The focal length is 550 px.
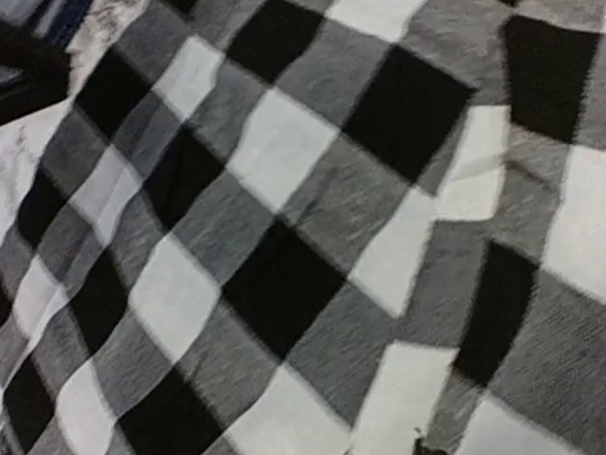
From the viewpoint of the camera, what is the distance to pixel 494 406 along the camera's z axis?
0.491ft

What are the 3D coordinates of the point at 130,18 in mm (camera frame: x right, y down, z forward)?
(-107, -128, 314)

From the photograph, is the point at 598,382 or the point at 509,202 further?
the point at 509,202

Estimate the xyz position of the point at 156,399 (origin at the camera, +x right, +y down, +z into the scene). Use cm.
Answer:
(-6.2, 7.2, 22.0)

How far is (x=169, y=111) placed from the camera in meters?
0.264

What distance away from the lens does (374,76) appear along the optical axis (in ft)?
0.668

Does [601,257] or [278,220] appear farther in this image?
[278,220]

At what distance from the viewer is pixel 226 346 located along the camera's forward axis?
211mm

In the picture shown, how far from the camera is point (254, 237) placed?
0.708ft

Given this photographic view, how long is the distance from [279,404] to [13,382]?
18.0 centimetres

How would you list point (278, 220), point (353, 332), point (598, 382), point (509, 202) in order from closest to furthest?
point (598, 382), point (509, 202), point (353, 332), point (278, 220)

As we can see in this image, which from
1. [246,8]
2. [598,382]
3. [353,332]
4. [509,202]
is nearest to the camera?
[598,382]

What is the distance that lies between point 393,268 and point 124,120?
171 millimetres

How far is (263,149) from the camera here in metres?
0.223

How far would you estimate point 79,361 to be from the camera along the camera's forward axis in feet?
0.823

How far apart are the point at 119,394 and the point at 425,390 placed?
0.138m

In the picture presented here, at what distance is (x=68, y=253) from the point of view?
279mm

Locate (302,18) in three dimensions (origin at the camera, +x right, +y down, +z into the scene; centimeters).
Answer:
(-0.1, -9.1, 23.0)

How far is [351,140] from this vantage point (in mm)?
203

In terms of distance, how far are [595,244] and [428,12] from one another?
0.364 ft

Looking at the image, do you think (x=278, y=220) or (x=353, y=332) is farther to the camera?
(x=278, y=220)

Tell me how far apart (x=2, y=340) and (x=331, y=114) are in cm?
23.3

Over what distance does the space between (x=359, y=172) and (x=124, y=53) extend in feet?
0.535
